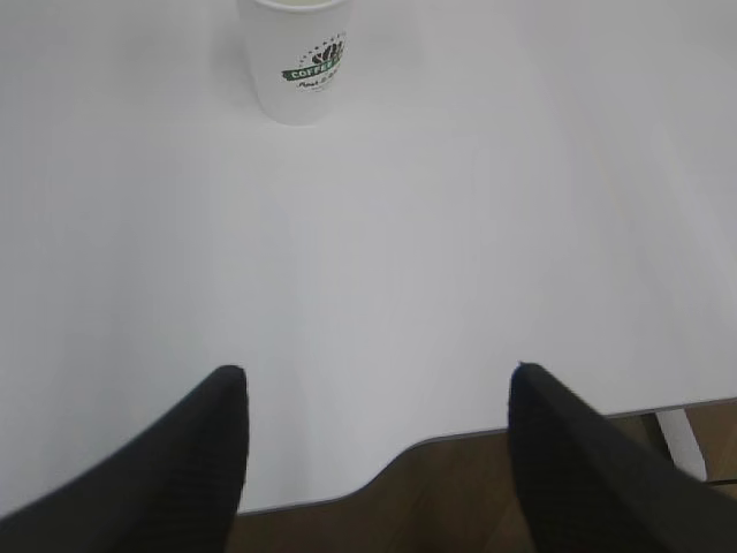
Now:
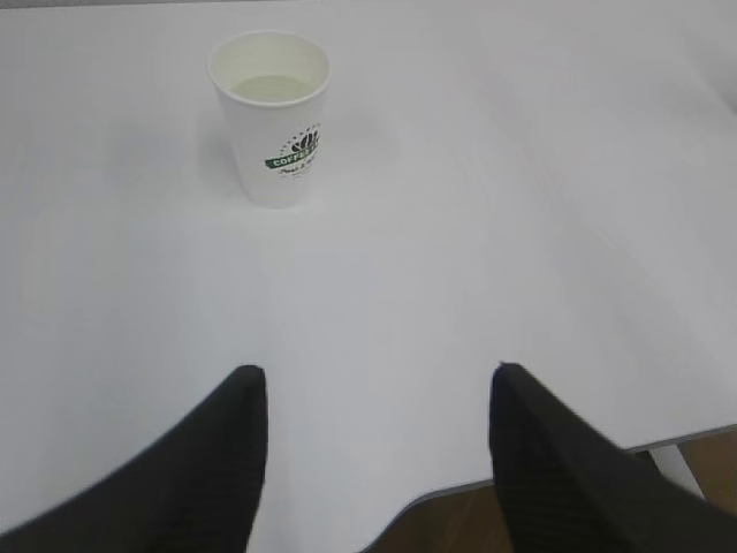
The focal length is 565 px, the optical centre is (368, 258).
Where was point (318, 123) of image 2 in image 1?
[343, 33]
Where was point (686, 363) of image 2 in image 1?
[713, 327]
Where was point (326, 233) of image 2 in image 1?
[344, 157]
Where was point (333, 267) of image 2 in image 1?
[349, 196]
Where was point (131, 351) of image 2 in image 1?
[134, 269]
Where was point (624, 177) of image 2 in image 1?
[675, 118]
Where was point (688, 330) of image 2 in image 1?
[719, 292]
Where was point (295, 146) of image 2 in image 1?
[316, 58]
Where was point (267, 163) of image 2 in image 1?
[285, 74]
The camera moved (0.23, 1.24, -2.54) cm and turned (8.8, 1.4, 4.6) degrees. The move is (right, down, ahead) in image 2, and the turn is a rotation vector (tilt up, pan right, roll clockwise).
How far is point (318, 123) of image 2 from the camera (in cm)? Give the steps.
Match in image 1: (343, 33)
Lens distortion: small
Corrected for the turn = (343, 33) rotated by (-8.8, -1.4, -4.6) degrees = (317, 131)
Disparity in y = 131 - 123 = 8 px, too small to triangulate
Estimated depth: about 42.2 cm
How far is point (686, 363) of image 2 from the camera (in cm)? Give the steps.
Match in image 1: (713, 327)
Lens distortion: small
Corrected for the turn = (713, 327) rotated by (-8.8, -1.4, -4.6) degrees = (711, 387)
Disparity in x = 711 - 686 = 25 px
Pixels from centre = 711 - 368 = 343 px
Depth = (focal length * move right - pixels from centre * move ahead) / disparity = (565 * 0.23 - 343 * (-2.54)) / 25 = (129.95 - (-871.22)) / 25 = 1001.17 / 25 = 40.0 cm
